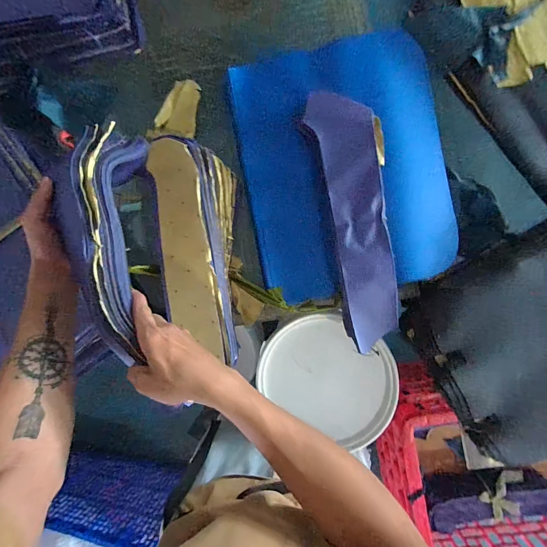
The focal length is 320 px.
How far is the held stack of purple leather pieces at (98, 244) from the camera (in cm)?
40.2
